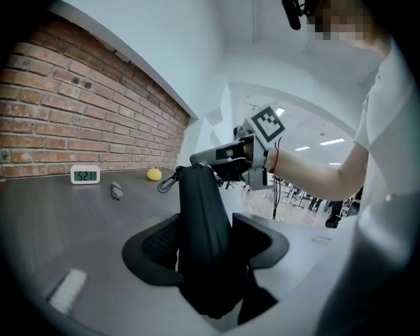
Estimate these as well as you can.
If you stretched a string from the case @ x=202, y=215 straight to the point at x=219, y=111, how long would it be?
1.336 m.
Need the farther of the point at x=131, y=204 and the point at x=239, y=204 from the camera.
The point at x=239, y=204.
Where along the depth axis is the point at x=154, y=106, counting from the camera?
0.661 m.
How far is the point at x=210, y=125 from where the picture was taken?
1.473 m.
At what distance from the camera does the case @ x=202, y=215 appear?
0.091 m.
